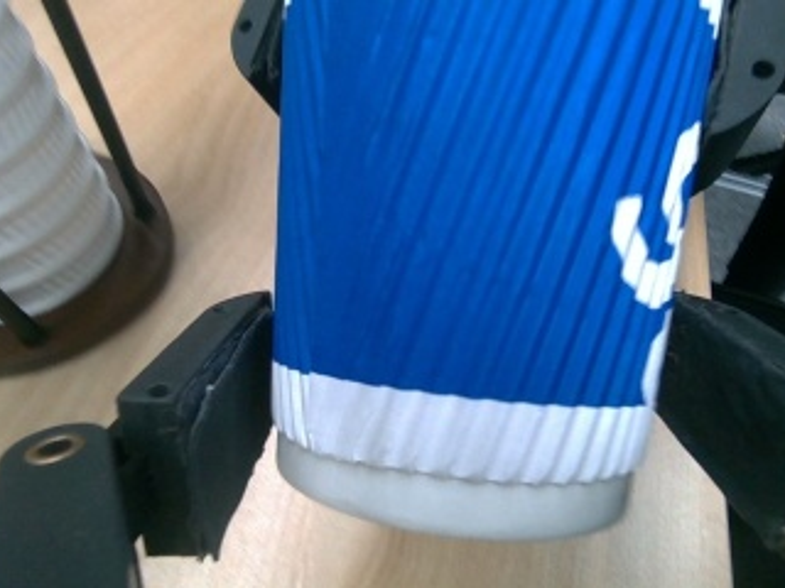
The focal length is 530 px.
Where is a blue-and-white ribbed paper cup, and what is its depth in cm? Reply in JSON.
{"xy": [491, 131], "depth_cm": 5.7}
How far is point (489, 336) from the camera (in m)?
0.06
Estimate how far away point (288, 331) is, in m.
0.07
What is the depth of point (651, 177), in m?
0.06
